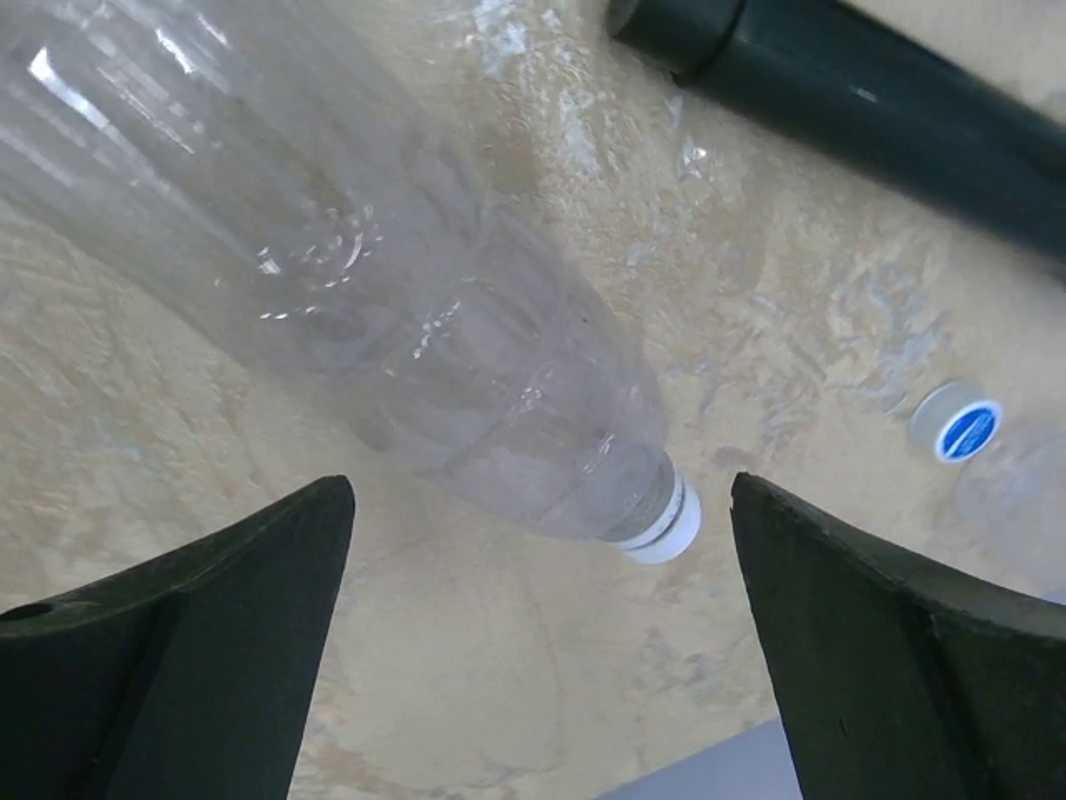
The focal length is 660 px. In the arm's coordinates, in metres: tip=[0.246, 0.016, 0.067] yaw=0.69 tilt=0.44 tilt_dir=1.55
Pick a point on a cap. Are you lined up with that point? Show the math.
Cap: pixel (956, 420)
Going straight down, the gripper lands at: (486, 378)
Error right in the picture ≈ 0.180 m
Error up in the picture ≈ -0.041 m
Picture right, in the arm's axes = (cos(yaw), sin(yaw)) = (cos(0.69), sin(0.69)) = (0.771, 0.637)
Picture up, in the arm's axes = (-sin(yaw), cos(yaw)) = (-0.637, 0.771)
Move = error right × picture right + error up × picture up = 0.180 × (0.771, 0.637) + (-0.041) × (-0.637, 0.771) = (0.165, 0.083) m
Target = tip + move = (0.246, 0.016) + (0.165, 0.083) = (0.411, 0.099) m
Distance to move = √(0.165² + 0.083²) = 0.185 m
Lined up (within 0.02 m)? 0.185 ≥ 0.02, so no
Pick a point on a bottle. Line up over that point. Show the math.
Bottle: pixel (224, 149)
Going straight down, the gripper lands at: (486, 378)
Error right in the picture ≈ -0.058 m
Error up in the picture ≈ 0.067 m
Picture right, in the arm's axes = (cos(yaw), sin(yaw)) = (cos(0.69), sin(0.69)) = (0.771, 0.637)
Picture up, in the arm's axes = (-sin(yaw), cos(yaw)) = (-0.637, 0.771)
Move = error right × picture right + error up × picture up = -0.058 × (0.771, 0.637) + 0.067 × (-0.637, 0.771) = (-0.087, 0.015) m
Target = tip + move = (0.246, 0.016) + (-0.087, 0.015) = (0.159, 0.031) m
Distance to move = √((-0.087)² + 0.015²) = 0.088 m
Already lined up (within 0.02 m)? 0.088 ≥ 0.02, so no
